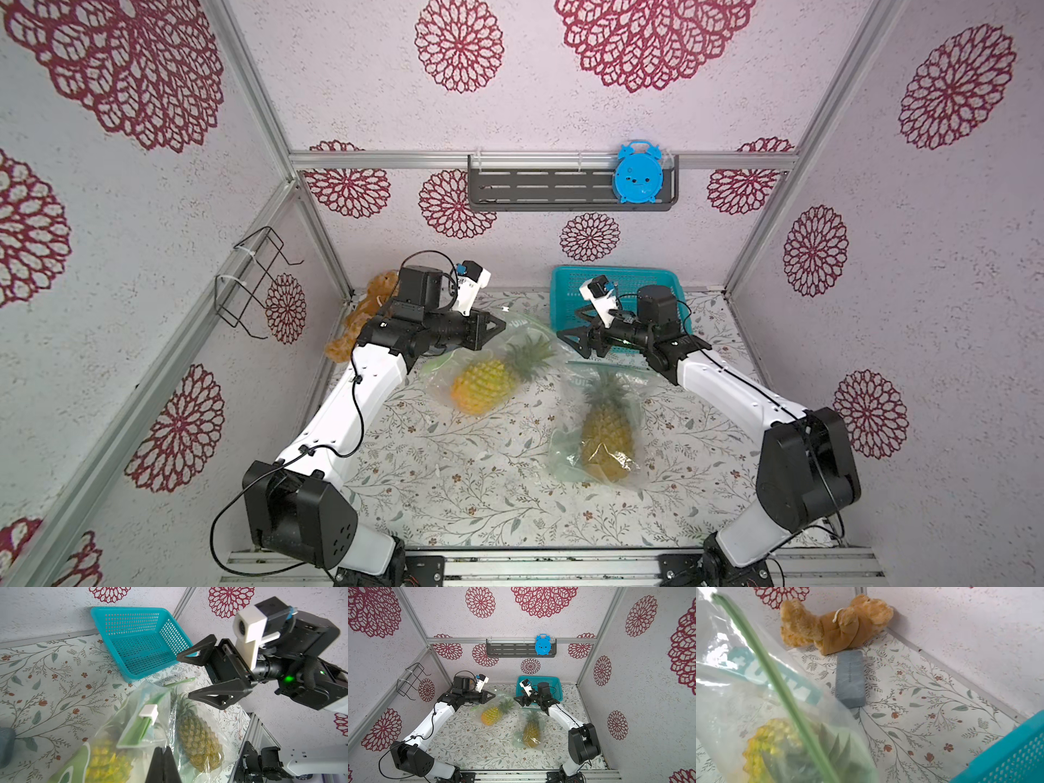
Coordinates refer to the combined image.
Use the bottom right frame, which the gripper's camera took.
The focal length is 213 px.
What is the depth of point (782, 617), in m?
0.480
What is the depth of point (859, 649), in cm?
62.5
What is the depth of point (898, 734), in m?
0.415
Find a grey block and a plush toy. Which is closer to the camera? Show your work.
Grey block: pixel (849, 679), depth: about 48.7 cm
Plush toy: pixel (835, 624), depth: about 54.5 cm
Depths: 48.7 < 54.5
Closer: grey block
